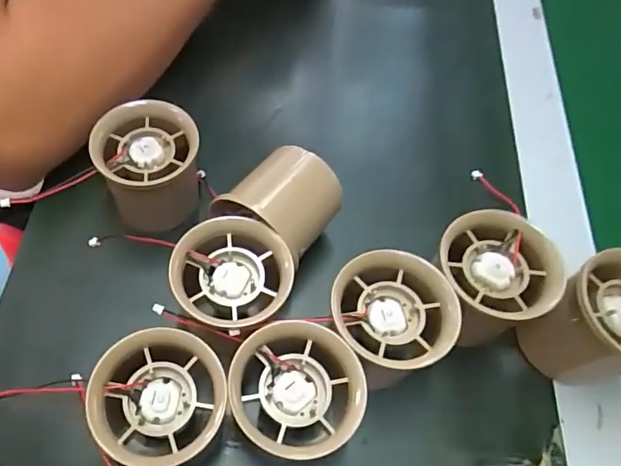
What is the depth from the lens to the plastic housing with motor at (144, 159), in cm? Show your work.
Opposite edges: (144, 99), (144, 235)
True span parallel to the image plane ≈ 7.5 cm
Span in pixels = 235 − 99 = 136 px
Focal length ≈ 480 px
Depth = focal length × true span / span in pixels = 480 × 7.5 / 136 = 26.5 cm
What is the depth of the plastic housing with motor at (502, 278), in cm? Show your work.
Opposite edges: (483, 209), (483, 343)
True span parallel to the image plane ≈ 6.7 cm
Span in pixels = 343 − 209 = 134 px
Depth = focal length × true span / span in pixels = 480 × 6.7 / 134 = 24.0 cm
